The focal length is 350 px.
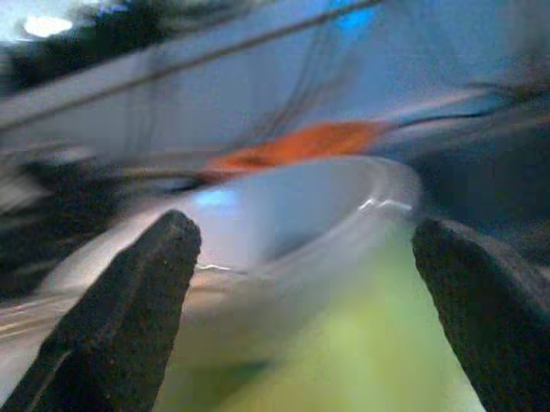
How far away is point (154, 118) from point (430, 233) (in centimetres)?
56.2

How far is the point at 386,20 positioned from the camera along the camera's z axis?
476 mm

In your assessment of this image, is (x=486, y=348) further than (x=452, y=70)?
No

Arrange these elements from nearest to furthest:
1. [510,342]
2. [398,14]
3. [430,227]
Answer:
[510,342]
[430,227]
[398,14]

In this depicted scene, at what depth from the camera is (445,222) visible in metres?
0.092

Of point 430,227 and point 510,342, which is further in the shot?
point 430,227

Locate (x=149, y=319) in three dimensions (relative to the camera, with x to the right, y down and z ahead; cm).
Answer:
(-2.6, 2.4, 7.1)

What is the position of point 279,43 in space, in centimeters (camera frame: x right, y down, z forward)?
(0.6, -23.4, 50.2)

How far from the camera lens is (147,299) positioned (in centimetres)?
7.1

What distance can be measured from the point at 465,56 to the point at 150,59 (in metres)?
0.466

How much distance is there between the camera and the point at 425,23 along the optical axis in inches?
18.71

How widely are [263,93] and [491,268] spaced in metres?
0.502

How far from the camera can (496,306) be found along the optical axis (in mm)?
68

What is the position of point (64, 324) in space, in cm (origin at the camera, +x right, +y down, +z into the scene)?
(-3.7, 2.1, 6.1)

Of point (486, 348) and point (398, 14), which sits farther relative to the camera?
point (398, 14)

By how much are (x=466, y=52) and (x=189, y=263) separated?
1.752ft

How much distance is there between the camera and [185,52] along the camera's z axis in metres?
0.531

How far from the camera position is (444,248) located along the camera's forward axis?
0.088 meters

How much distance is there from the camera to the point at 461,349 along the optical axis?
80mm

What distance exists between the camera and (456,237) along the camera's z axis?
0.273 feet

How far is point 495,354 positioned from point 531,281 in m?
0.016

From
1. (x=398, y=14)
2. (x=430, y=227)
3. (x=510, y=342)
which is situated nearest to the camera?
(x=510, y=342)
